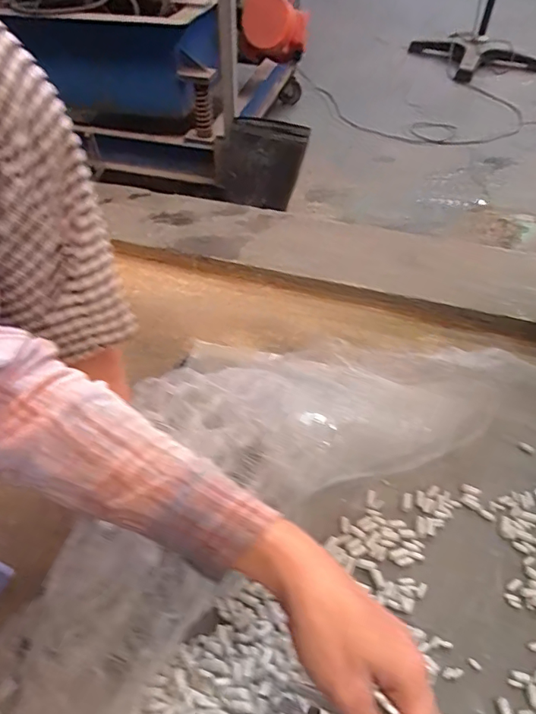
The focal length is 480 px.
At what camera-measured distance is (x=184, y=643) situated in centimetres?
43.2

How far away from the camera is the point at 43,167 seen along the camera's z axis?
0.928 feet

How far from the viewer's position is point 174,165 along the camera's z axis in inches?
52.77

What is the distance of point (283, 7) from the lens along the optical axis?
132.4 cm

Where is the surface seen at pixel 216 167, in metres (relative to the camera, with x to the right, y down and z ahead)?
(-0.136, -0.490, 1.288)

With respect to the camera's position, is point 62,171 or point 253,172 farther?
point 253,172

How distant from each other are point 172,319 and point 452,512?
2.007 feet

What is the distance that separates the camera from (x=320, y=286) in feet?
3.182

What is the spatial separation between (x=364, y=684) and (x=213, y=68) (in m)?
1.237

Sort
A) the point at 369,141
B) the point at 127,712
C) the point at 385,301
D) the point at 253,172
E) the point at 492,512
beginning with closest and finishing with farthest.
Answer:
the point at 127,712 < the point at 492,512 < the point at 385,301 < the point at 253,172 < the point at 369,141

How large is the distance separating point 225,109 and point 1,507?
987 mm

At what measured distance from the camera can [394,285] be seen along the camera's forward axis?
0.955 m

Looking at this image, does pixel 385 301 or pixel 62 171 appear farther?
pixel 385 301

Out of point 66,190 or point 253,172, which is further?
point 253,172

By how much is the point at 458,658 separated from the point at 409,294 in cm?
65.1

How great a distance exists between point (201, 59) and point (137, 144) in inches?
12.17

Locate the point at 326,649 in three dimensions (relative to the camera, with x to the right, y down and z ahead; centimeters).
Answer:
(2.9, 14.8, 23.6)

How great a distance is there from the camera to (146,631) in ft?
1.318

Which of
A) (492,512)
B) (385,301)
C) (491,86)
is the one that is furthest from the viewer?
(491,86)

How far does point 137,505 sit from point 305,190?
1.427 metres

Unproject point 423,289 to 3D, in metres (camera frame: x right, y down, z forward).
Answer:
(0.302, -0.128, 0.959)

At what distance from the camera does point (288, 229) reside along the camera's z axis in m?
1.057

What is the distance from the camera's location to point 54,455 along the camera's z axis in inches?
10.58
